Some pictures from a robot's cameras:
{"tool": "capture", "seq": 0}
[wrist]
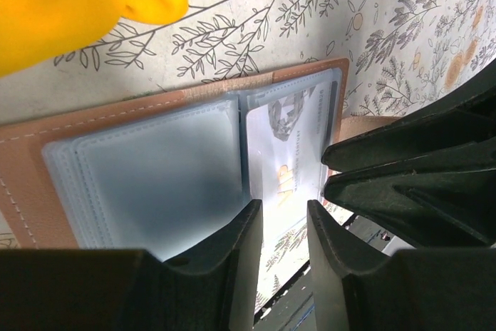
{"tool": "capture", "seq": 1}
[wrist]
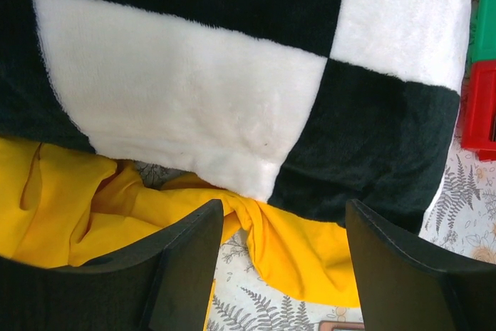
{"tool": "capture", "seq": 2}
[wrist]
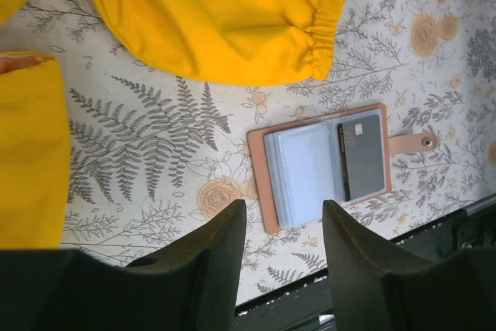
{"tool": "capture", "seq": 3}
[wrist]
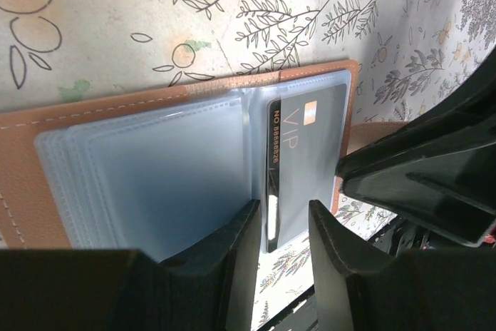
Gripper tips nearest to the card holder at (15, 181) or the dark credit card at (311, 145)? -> dark credit card
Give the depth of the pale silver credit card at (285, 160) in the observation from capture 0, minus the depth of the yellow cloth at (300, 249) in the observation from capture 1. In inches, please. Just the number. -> -5.1
